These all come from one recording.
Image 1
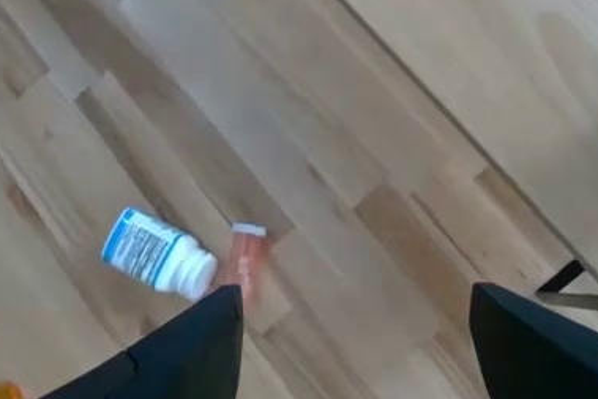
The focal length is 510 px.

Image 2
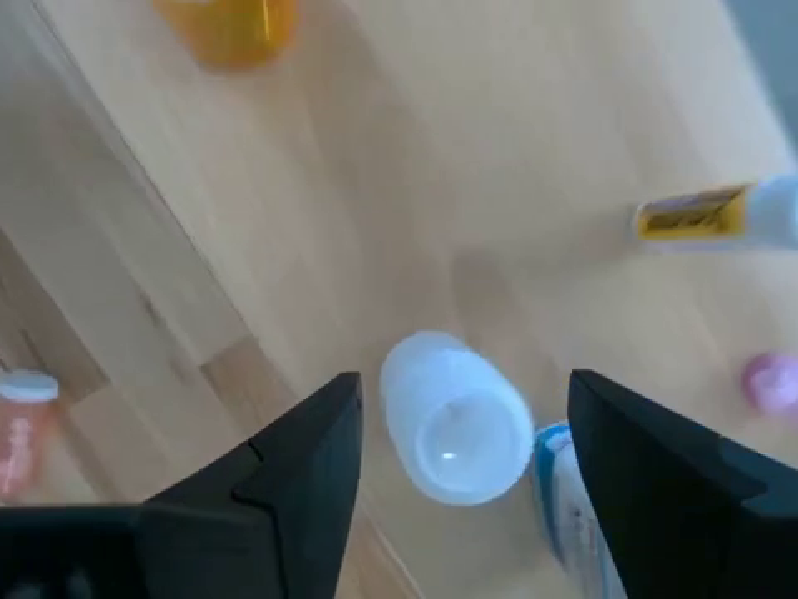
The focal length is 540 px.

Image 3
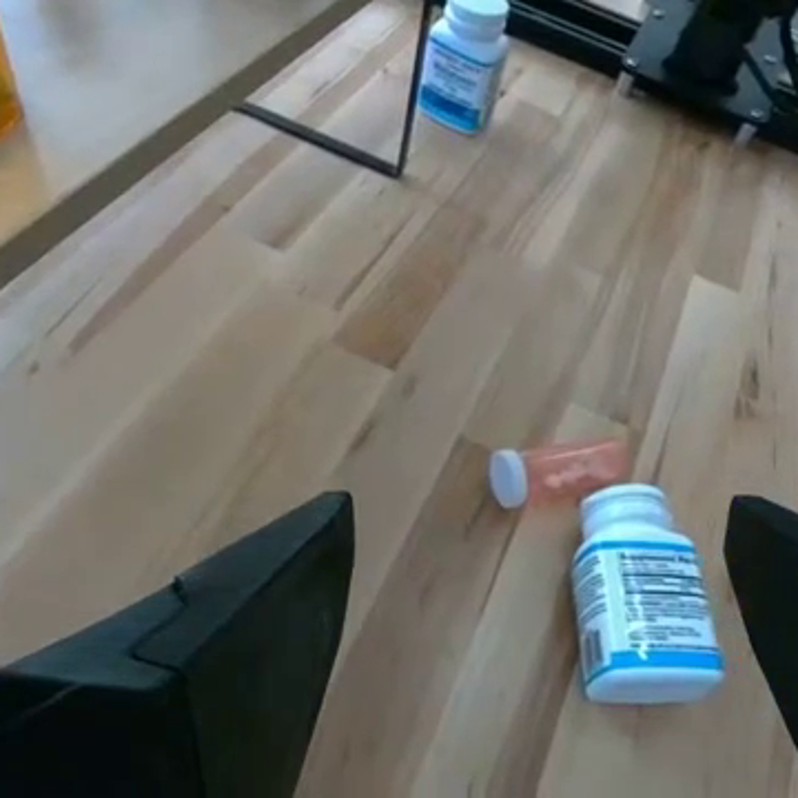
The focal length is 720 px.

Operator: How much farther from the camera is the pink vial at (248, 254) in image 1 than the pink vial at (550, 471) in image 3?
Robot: 8.4 cm
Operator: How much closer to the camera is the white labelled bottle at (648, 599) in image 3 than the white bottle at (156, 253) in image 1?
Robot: 12.0 cm
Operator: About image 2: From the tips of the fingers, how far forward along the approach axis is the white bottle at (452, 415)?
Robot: 0.7 cm
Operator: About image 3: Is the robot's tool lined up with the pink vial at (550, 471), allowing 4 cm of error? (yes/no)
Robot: No
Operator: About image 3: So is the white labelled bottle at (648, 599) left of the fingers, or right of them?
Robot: Right
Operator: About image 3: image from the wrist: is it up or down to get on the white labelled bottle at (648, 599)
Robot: Down
